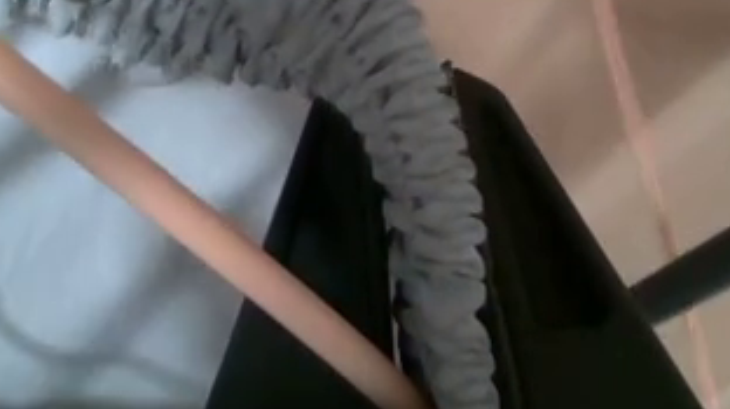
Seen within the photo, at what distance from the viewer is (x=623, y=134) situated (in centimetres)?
60.9

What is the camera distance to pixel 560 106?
0.58m

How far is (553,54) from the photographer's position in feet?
1.76

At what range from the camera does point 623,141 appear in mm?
618

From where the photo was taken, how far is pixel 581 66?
0.54 meters

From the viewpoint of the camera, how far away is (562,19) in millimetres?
505
